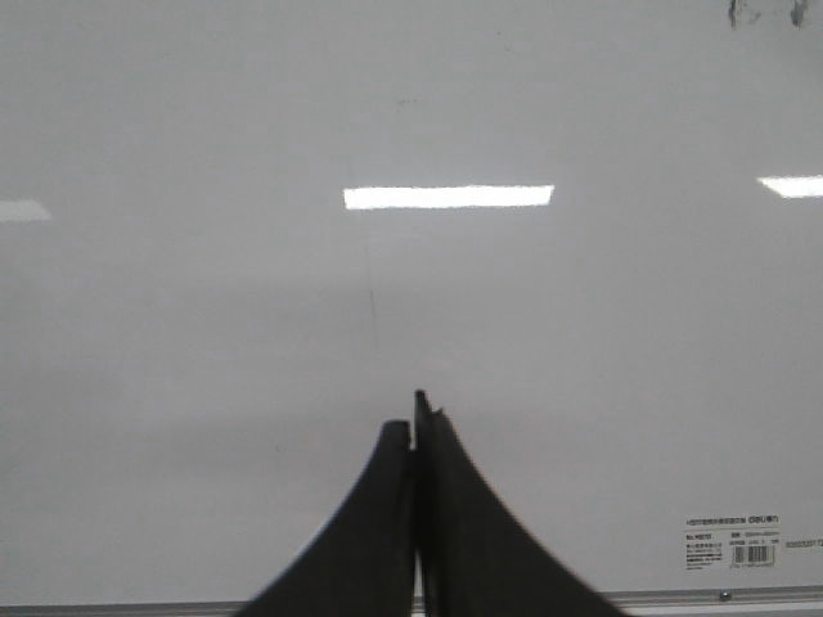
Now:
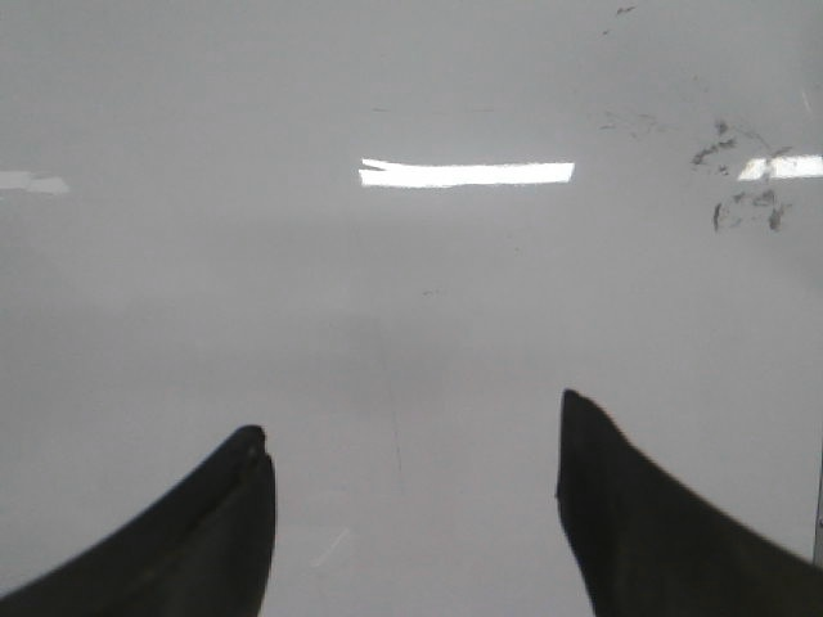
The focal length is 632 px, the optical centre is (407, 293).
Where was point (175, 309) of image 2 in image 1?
[104, 124]
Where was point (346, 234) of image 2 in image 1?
[307, 31]
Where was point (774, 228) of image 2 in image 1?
[797, 25]
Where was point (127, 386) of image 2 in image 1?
[47, 219]
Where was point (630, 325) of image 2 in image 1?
[638, 140]
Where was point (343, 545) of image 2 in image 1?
[306, 413]
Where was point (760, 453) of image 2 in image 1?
[792, 292]
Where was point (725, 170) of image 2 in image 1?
out of view
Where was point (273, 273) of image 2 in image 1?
[220, 79]
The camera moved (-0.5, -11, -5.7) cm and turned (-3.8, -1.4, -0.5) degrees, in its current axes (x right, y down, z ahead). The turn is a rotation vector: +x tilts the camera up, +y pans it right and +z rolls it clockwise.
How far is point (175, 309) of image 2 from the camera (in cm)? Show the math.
In image 1: (104, 124)
Lens distortion: small
Corrected for the turn = (104, 124) rotated by (3.8, 1.4, 0.5) degrees = (119, 78)
Parallax in y = 78 - 309 = -231 px
Pixels from centre = 78 - 293 = -215 px
Depth = (focal length * move down - pixels from centre * move ahead) / parallax = (632 * (-11) - (-215) * (-5.7)) / (-231) = (-6952 - 1225.5) / (-231) = -8177.5 / (-231) = 35.4 cm
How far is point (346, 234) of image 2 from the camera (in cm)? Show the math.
In image 1: (307, 31)
Lens distortion: small
Corrected for the turn = (307, 31) rotated by (3.8, 1.4, 0.5) degrees = (323, -19)
Parallax in y = -19 - 234 = -253 px
Pixels from centre = -19 - 293 = -312 px
Depth = (focal length * move down - pixels from centre * move ahead) / parallax = (632 * (-11) - (-312) * (-5.7)) / (-253) = (-6952 - 1778.4) / (-253) = -8730.4 / (-253) = 34.5 cm
